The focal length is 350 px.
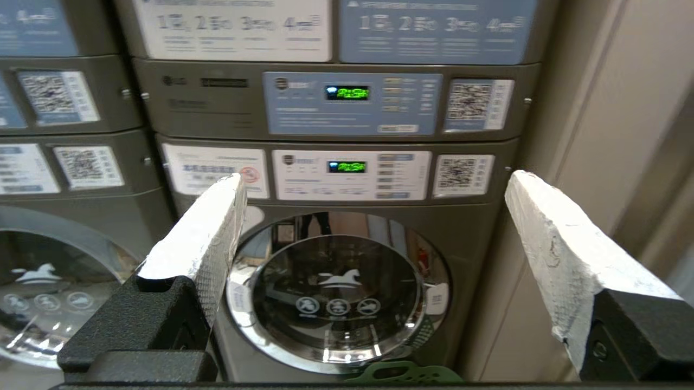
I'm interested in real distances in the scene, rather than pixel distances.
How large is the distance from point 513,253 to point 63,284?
1050 millimetres

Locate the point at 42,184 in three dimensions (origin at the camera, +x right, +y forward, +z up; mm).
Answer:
(-599, 679, 24)

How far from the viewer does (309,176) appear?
2.157 ft

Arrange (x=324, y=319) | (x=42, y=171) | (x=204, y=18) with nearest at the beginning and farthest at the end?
(x=204, y=18) < (x=42, y=171) < (x=324, y=319)

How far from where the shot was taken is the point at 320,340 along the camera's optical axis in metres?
0.935

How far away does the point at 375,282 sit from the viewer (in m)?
0.838

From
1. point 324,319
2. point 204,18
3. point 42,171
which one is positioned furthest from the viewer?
point 324,319

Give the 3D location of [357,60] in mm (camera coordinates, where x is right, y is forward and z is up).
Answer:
(9, 544, 208)

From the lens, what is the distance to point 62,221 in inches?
28.96

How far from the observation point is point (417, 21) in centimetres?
51.5

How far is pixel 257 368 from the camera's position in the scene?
1.006 m

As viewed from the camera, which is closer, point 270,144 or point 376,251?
point 270,144

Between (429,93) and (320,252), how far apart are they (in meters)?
0.404

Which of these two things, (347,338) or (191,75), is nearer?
(191,75)

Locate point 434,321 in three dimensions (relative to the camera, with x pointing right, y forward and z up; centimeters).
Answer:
(20.9, 90.2, -31.6)

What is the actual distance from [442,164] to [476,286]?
1.328 feet

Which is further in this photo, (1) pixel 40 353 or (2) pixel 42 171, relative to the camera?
(1) pixel 40 353

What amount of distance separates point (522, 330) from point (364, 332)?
39.7cm

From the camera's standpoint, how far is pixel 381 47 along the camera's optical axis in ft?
1.751

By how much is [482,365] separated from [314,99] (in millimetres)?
864

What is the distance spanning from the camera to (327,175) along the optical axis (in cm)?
65.6

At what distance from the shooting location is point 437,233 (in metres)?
0.753

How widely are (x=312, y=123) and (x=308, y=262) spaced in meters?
0.337
